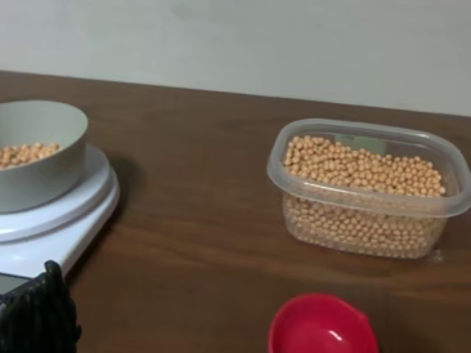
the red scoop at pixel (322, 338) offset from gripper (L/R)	3.2 centimeters right
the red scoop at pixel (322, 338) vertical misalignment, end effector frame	14.8 centimeters down
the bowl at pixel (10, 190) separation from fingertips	27.7 centimeters
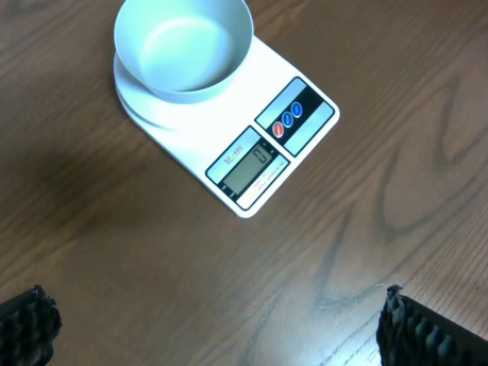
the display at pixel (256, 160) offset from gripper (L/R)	3.6 centimeters right
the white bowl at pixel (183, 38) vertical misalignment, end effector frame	5.8 centimeters up
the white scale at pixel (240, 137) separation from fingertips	26.0 centimeters
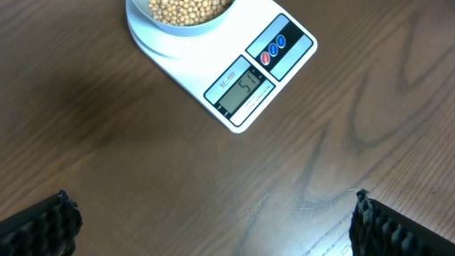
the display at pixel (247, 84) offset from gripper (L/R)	3.6 centimeters right
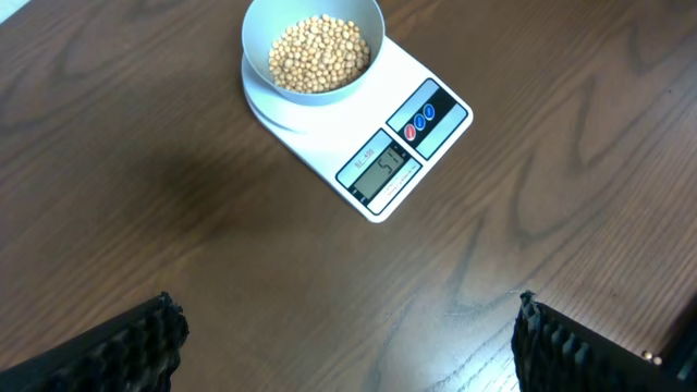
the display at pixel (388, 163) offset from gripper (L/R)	3.6 centimeters right
